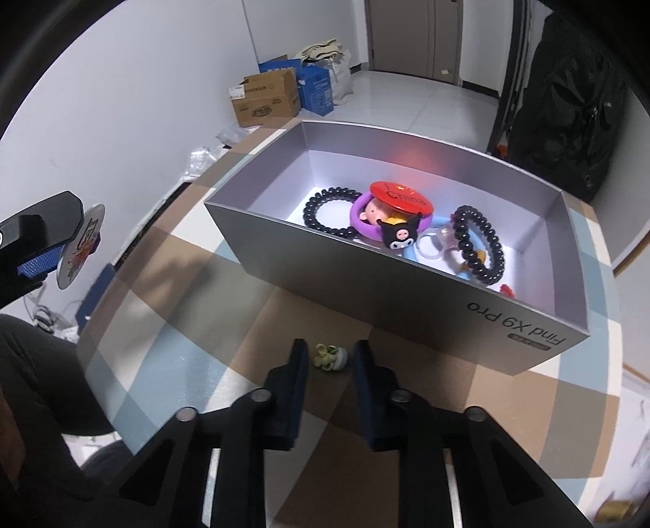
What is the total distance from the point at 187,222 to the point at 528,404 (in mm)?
287

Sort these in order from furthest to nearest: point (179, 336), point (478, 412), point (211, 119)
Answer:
point (211, 119) > point (179, 336) > point (478, 412)

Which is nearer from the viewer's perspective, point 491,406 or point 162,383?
point 491,406

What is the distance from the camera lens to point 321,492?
8.9 cm

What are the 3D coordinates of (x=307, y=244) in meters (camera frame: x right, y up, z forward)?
(-0.010, 0.015, 0.097)

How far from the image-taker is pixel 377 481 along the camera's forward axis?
0.09m

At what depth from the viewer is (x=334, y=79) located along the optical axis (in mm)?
1055

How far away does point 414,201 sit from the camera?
0.455ft

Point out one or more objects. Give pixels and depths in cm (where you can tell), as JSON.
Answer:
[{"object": "checked tablecloth", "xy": [170, 293], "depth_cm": 15.8}, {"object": "black bead bracelet", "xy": [325, 215]}, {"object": "purple ring", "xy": [358, 221]}, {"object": "round pin badge", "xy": [81, 245]}, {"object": "small green-and-yellow charm", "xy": [329, 356], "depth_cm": 12.2}, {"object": "coiled black hair tie", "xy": [479, 247]}]

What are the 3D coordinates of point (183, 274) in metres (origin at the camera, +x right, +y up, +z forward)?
(-0.111, 0.006, 0.165)

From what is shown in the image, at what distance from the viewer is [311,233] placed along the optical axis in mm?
89

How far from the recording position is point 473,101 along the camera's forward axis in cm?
129.3

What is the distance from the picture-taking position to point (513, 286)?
5.25 inches

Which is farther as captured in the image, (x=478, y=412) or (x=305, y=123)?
(x=305, y=123)

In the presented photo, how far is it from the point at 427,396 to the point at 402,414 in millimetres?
51

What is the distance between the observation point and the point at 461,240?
12.2 centimetres

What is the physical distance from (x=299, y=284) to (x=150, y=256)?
15.3 cm

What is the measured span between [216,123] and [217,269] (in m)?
1.08
